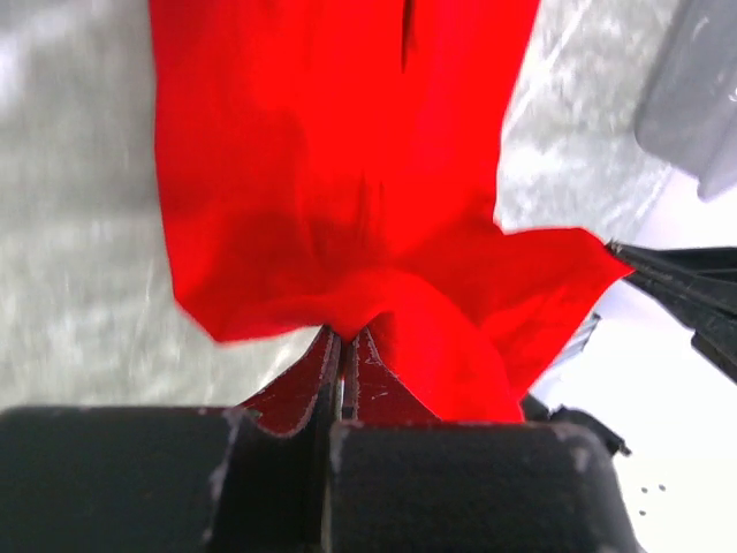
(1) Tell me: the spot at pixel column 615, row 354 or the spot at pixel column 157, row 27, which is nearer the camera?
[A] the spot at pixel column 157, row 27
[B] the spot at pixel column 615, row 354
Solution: A
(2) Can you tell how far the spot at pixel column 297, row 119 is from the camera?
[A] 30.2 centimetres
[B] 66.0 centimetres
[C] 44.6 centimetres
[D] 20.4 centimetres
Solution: D
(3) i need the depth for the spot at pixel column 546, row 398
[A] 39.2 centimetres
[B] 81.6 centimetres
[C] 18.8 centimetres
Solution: B
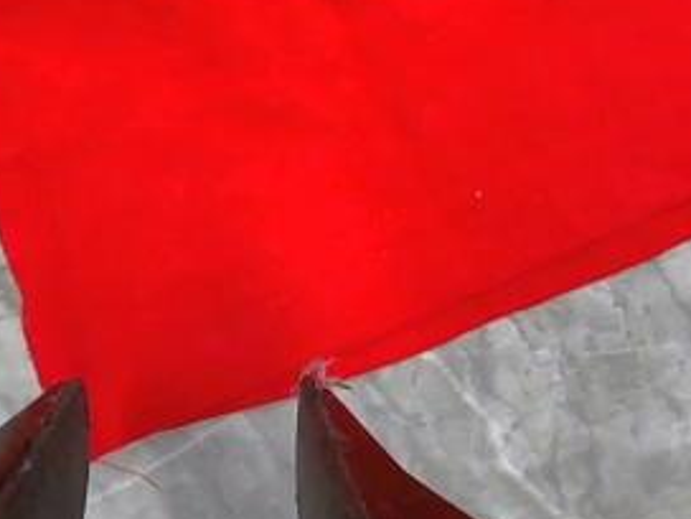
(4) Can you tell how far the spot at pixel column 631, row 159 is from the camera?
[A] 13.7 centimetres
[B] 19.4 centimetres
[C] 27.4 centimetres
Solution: B
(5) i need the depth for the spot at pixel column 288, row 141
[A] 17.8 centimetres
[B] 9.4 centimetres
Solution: A
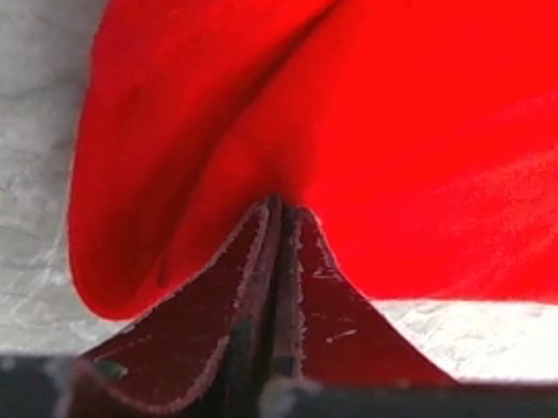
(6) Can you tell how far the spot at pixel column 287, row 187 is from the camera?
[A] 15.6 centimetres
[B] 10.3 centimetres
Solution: A
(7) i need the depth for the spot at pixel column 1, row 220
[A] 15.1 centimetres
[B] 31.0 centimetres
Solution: A
